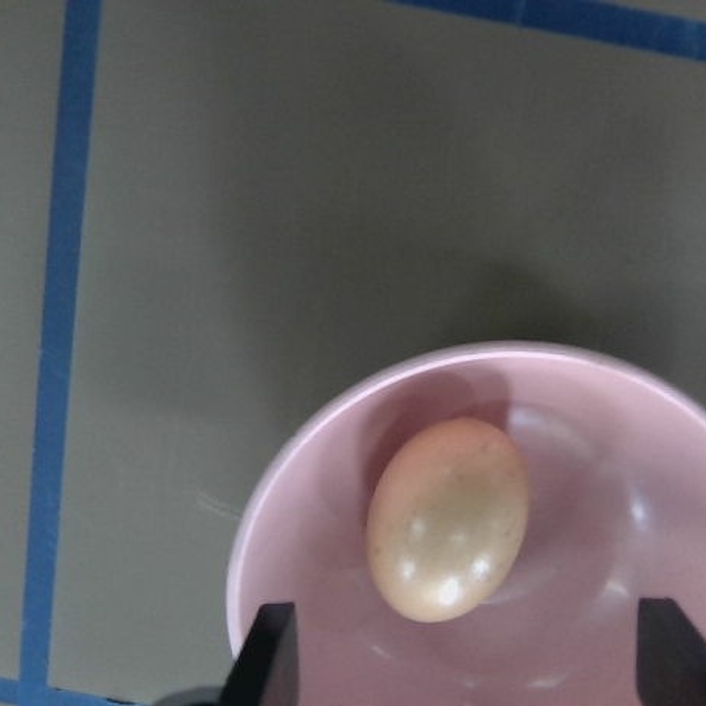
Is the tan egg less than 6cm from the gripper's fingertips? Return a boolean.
true

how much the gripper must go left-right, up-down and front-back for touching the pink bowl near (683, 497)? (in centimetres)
right 6.0 / up 2.2 / forward 3.1

